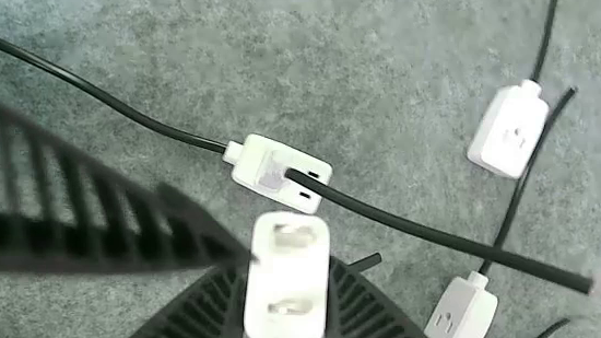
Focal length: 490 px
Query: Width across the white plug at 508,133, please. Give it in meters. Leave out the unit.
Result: 0.035
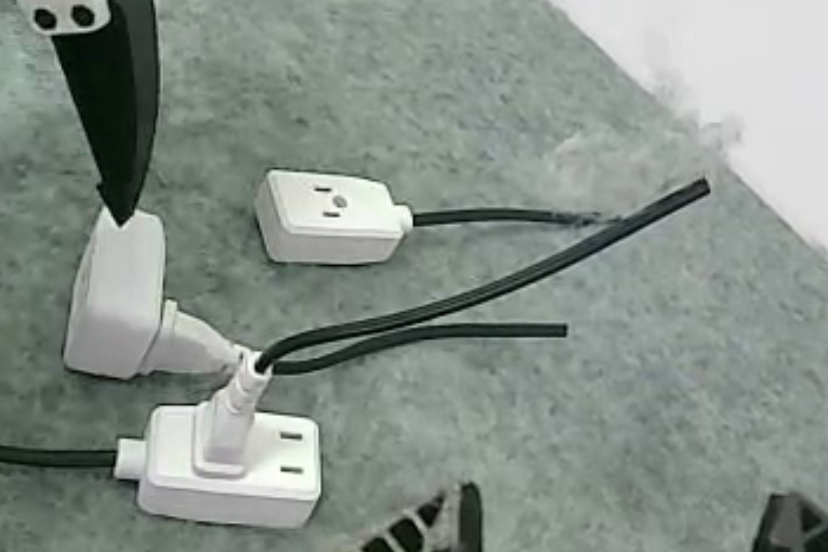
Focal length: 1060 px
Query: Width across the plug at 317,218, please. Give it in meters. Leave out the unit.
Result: 0.033
